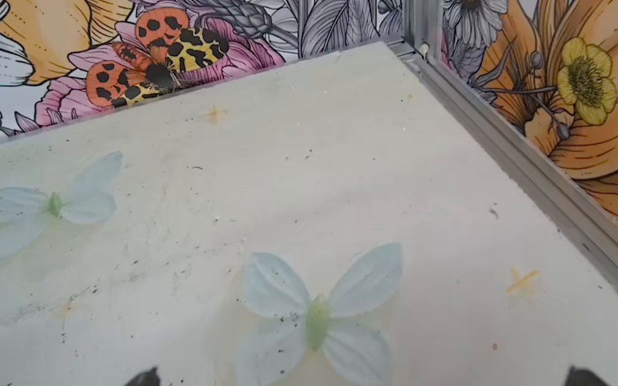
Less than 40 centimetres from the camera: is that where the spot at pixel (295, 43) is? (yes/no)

no

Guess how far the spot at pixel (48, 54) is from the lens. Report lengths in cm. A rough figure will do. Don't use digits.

forty-three centimetres

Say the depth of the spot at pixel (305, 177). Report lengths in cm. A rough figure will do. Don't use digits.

thirty-three centimetres

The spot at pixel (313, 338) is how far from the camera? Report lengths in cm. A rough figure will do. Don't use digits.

twenty-four centimetres

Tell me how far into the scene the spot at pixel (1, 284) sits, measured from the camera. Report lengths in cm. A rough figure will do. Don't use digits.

thirty-one centimetres

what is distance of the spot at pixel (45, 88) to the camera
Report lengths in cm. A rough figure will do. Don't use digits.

forty-five centimetres

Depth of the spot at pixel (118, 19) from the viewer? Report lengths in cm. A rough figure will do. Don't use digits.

forty-three centimetres

